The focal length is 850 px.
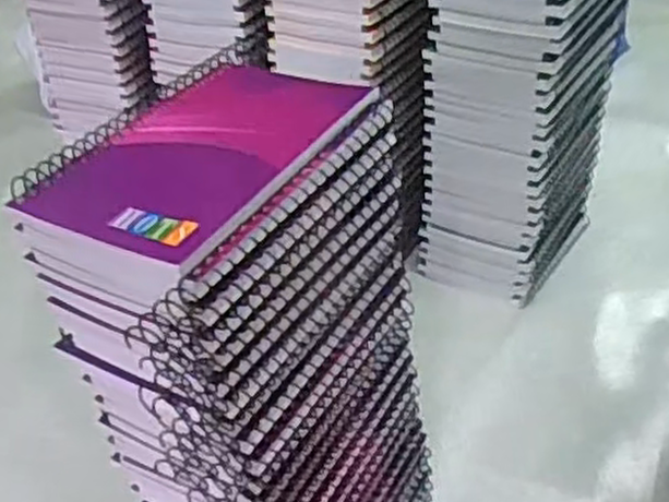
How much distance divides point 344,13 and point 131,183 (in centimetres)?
28.7

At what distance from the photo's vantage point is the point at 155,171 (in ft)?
1.036

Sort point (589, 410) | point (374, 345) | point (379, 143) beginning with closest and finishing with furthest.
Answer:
point (379, 143), point (374, 345), point (589, 410)

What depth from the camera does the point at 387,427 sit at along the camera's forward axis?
427mm

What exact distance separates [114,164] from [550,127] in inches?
12.81

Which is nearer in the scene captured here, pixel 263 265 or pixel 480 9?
pixel 263 265

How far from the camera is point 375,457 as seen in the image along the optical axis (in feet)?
1.379

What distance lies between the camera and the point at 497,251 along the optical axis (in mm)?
618

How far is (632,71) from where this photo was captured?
2.848 ft

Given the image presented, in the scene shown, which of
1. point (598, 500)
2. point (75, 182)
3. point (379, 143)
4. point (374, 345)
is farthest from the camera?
point (598, 500)

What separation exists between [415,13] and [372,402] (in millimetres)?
271

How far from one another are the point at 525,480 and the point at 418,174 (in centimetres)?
22.8

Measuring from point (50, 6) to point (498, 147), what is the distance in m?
0.357

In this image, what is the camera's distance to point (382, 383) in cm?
41.3

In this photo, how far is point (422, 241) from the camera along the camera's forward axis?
64.4 cm

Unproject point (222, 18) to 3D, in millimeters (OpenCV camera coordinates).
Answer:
(-80, -165, 599)

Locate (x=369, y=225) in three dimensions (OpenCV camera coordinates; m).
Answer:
(0.015, -0.011, 0.357)

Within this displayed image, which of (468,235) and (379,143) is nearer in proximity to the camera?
(379,143)

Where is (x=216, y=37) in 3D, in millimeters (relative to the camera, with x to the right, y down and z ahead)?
(-86, -155, 616)

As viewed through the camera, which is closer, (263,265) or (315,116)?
(263,265)

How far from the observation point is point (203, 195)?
11.76 inches

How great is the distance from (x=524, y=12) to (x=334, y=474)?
11.74 inches

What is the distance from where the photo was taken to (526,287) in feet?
2.043
